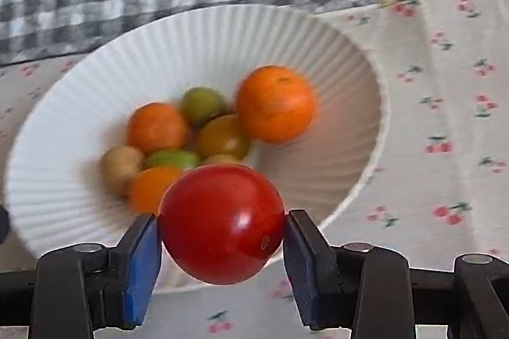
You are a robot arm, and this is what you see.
To get the largest orange at [277, 100] sharp after focusing on the red tomato at [220, 219], would the focus have to move farther out?
Yes
Which vertical edge of the frame is the closest one to the white ribbed bowl at [58, 202], right or left?
Left
If the robot turned its wrist camera as little as possible so that the white ribbed bowl at [58, 202] ended up dead centre, would it turn right or left?
Left
